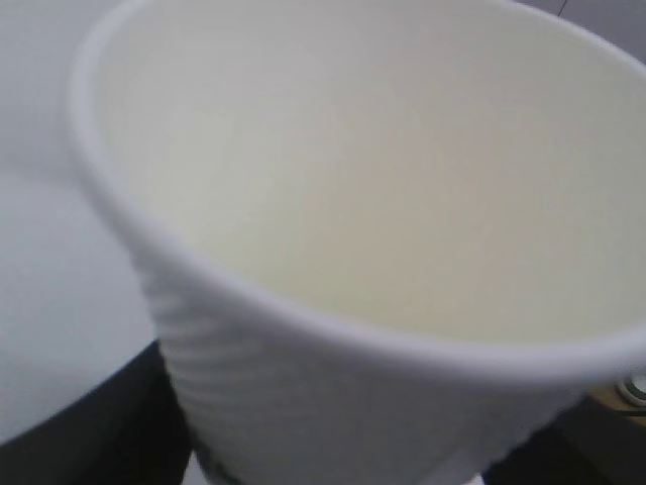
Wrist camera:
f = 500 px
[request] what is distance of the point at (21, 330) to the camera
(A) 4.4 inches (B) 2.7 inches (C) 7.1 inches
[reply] C
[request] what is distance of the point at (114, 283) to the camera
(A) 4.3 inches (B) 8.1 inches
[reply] B
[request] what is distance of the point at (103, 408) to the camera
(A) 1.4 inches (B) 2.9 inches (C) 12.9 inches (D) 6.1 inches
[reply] B
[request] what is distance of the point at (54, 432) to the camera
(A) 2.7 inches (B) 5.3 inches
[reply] A
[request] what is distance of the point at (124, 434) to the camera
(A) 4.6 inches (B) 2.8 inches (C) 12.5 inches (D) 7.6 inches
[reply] B
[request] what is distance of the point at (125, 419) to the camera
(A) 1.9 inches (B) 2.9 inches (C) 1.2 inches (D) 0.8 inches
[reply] B
